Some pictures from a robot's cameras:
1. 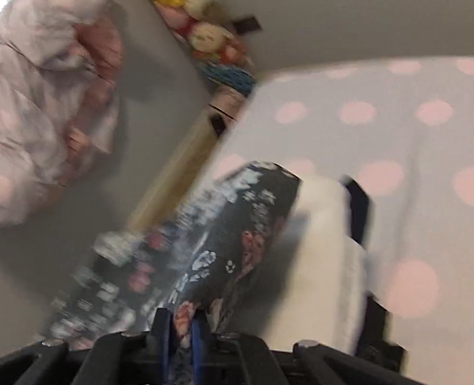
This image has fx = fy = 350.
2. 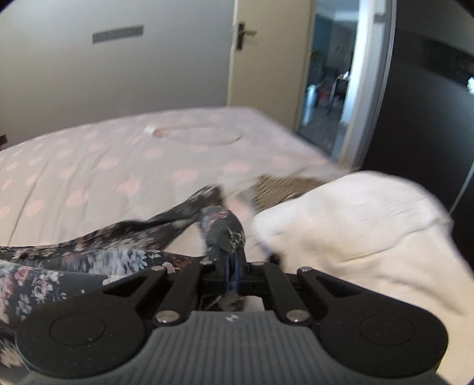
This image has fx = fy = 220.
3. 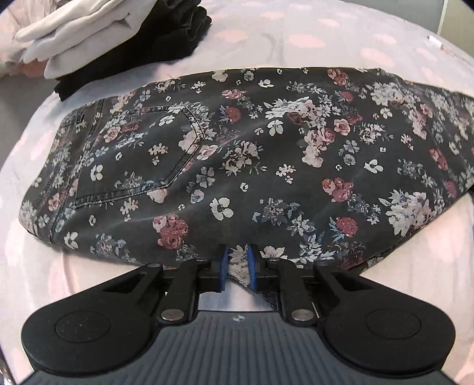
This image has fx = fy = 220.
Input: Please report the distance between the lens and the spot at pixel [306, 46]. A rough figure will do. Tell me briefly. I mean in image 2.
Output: I'd say 169 cm.
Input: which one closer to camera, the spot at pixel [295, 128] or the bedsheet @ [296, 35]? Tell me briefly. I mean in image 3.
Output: That's the spot at pixel [295, 128].
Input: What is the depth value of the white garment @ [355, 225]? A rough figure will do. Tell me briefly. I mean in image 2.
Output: 28 cm from the camera.
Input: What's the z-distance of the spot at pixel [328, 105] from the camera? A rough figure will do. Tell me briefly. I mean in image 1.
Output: Roughly 68 cm.
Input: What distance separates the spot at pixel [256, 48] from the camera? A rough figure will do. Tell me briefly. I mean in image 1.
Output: The camera is 166 cm from the spot at pixel [256, 48].
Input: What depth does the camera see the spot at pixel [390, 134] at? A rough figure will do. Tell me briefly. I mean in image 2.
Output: Depth: 120 cm.
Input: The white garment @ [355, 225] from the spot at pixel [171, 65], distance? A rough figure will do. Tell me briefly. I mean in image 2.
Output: Roughly 179 cm in a straight line.
